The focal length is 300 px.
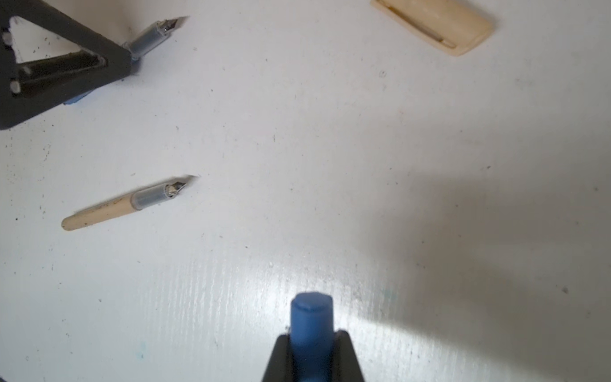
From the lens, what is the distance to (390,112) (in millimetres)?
139

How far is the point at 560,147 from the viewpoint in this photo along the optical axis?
4.50 inches

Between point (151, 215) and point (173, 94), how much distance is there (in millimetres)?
76

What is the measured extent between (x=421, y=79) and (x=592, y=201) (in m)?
0.079

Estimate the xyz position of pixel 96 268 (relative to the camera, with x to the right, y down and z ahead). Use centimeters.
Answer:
(-15.5, 5.3, 22.5)

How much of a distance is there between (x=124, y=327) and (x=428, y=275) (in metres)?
0.206

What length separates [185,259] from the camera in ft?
0.624

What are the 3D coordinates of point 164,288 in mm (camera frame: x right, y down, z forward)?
(-92, 59, 198)

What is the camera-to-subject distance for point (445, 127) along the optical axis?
130mm

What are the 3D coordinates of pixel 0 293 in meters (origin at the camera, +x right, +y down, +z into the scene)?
(-0.275, 0.086, 0.278)

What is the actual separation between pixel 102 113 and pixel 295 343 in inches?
8.70

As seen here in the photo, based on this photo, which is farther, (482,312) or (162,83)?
(162,83)

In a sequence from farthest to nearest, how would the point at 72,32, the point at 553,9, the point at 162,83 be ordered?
1. the point at 162,83
2. the point at 72,32
3. the point at 553,9

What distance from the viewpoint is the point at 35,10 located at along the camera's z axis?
5.73 inches

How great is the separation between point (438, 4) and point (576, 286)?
118 millimetres

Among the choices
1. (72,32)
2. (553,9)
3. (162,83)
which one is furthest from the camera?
(162,83)

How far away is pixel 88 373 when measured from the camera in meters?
0.229

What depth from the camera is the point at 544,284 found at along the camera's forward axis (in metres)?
0.117

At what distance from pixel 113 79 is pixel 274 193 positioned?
0.128 m

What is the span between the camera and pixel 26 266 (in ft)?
0.857

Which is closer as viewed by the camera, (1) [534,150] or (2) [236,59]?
(1) [534,150]

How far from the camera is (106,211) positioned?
8.11 inches

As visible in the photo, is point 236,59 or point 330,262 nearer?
point 330,262
